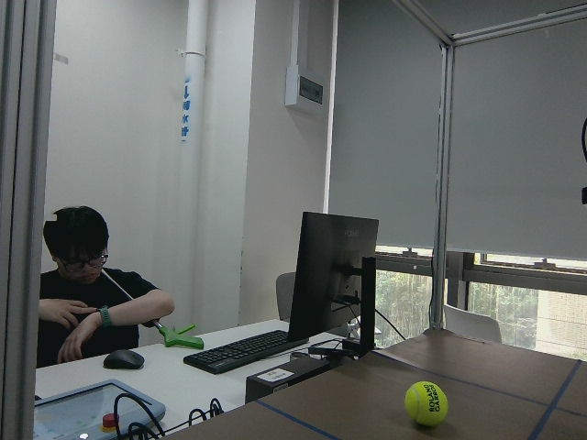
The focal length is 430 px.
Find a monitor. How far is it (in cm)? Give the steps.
Pixel: (335, 269)
Edges: (332, 328), (345, 216)
Apparent span = sqrt((345 - 332)**2 + (328 - 216)**2) = 113 px
True span ~ 31.9 cm
Distance = focal length * true span / apparent span = 430 * 31.9 / 113 = 121.4 cm
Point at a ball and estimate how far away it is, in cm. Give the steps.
Pixel: (426, 402)
Edges: (404, 403), (448, 403)
Apparent span = 448 - 404 = 44 px
True span ~ 6.8 cm
Distance = focal length * true span / apparent span = 430 * 6.8 / 44 = 66.5 cm
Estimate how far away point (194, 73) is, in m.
2.633
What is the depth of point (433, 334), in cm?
128.7
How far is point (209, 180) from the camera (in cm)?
262.3
